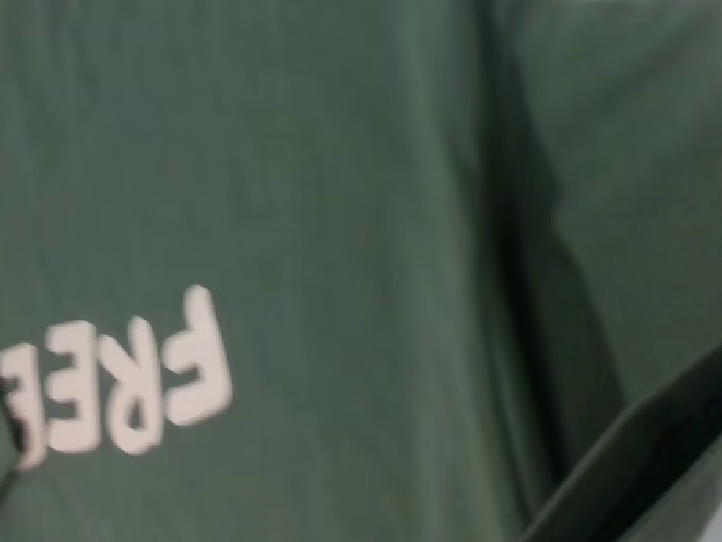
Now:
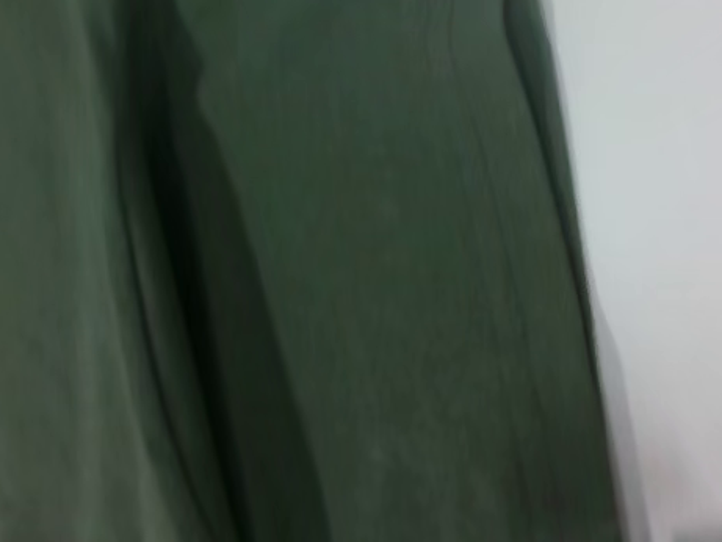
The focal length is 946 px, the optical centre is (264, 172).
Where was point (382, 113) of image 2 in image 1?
out of view
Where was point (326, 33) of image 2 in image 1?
[708, 169]
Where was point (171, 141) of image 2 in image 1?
[524, 261]
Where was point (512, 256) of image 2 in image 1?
out of view
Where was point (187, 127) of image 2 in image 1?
[542, 248]
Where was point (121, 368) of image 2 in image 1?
[482, 485]
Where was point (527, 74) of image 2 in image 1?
out of view
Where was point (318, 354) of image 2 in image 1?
[698, 494]
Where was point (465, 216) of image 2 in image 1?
out of view
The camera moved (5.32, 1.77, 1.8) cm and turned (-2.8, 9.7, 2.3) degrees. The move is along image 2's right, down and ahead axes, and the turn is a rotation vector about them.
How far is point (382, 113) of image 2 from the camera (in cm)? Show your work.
In image 1: out of view, so can't triangulate
Depth ~ 22.5 cm
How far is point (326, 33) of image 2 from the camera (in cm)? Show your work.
In image 1: (708, 169)
Lens distortion: small
Corrected for the turn = (708, 169) rotated by (2.8, -9.7, -2.3) degrees = (525, 111)
Shift in x = 525 - 326 = 199 px
Pixels from centre = 525 - 264 = 261 px
Depth = (focal length * move right - pixels from centre * move ahead) / shift = (946 * 5.32 - 261 * 1.8) / 199 = (5032.72 - 469.8) / 199 = 4562.92 / 199 = 22.9 cm
